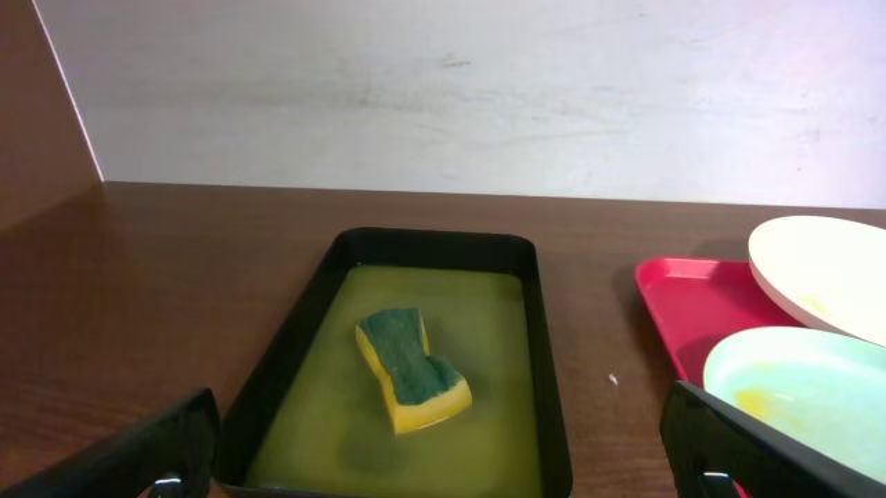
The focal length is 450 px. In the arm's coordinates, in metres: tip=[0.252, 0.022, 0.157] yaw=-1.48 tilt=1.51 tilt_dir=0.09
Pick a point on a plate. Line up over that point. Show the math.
Plate: pixel (800, 375)
Where the gripper would land: below the picture
Offset right in the picture ≈ 0.266 m
Offset up in the picture ≈ 0.176 m
Picture right, in the arm's axes = (cos(yaw), sin(yaw)) = (cos(-1.48), sin(-1.48)) = (0.091, -0.996)
Picture up, in the arm's axes = (-sin(yaw), cos(yaw)) = (0.996, 0.091)
Move = offset right · picture right + offset up · picture up = 0.266 · (0.091, -0.996) + 0.176 · (0.996, 0.091) = (0.200, -0.249) m
Goal = tip + move = (0.252, 0.022) + (0.200, -0.249) = (0.452, -0.227) m
Length of the move = √(0.200² + (-0.249)²) = 0.319 m
Lined up before moving (within 0.02 m)? 0.319 ≥ 0.02, so no
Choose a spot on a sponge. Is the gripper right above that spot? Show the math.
Sponge: pixel (425, 392)
Where the gripper would land: below the picture
Offset right in the picture ≈ -0.009 m
Offset up in the picture ≈ 0.138 m
Picture right, in the arm's axes = (cos(yaw), sin(yaw)) = (cos(-1.48), sin(-1.48)) = (0.091, -0.996)
Picture up, in the arm's axes = (-sin(yaw), cos(yaw)) = (0.996, 0.091)
Move = offset right · picture right + offset up · picture up = -0.009 · (0.091, -0.996) + 0.138 · (0.996, 0.091) = (0.137, 0.022) m
Goal = tip + move = (0.252, 0.022) + (0.137, 0.022) = (0.389, 0.044) m
Length of the move = √(0.137² + 0.022²) = 0.139 m
Lined up (within 0.02 m)? 0.139 ≥ 0.02, so no
